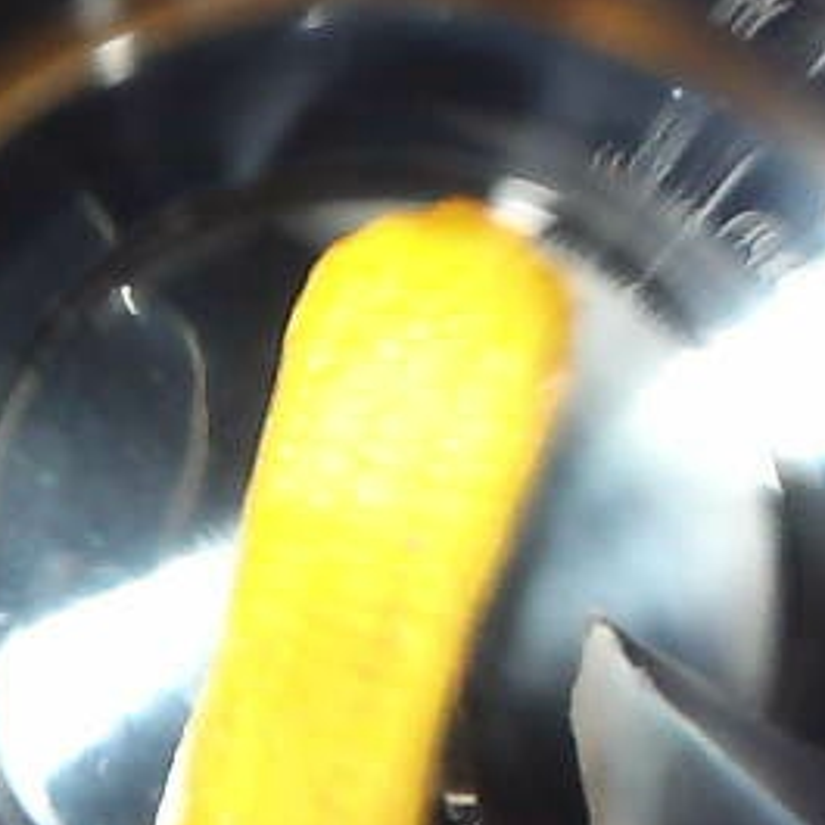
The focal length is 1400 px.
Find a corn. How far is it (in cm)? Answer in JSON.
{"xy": [428, 340], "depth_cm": 17.4}
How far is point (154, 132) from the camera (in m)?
0.23
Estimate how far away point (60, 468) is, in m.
0.24
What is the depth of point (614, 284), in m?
0.24
